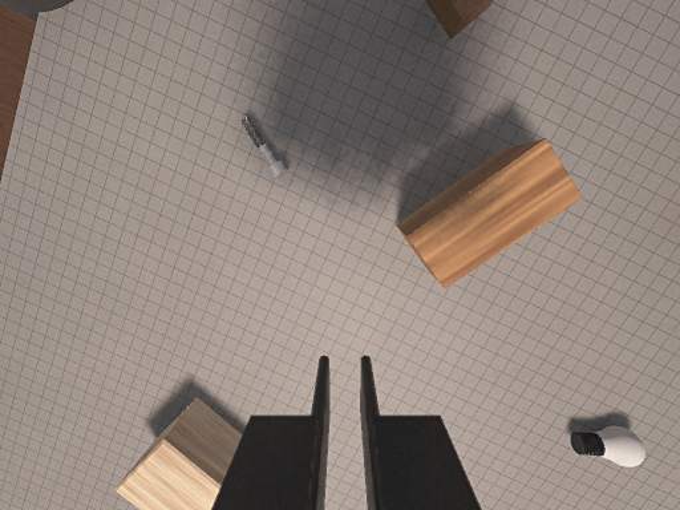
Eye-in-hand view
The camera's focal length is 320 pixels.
Query: How much is the distance from the block located at (489, 210) to the bolt located at (264, 149) (cm)? Don't use digits.
Result: eleven centimetres
Query: The bolt located at (264, 149) and the block located at (489, 210): which is further from the camera?
Result: the bolt
Query: Which is closer to where the photo was taken from, the spot at pixel (100, 462) or the bulb located at (610, 445)?
Result: the bulb located at (610, 445)
Query: How far is the spot at pixel (53, 440) from me, looking through this camera (cm)? Don't use digits.
Result: twenty-two centimetres
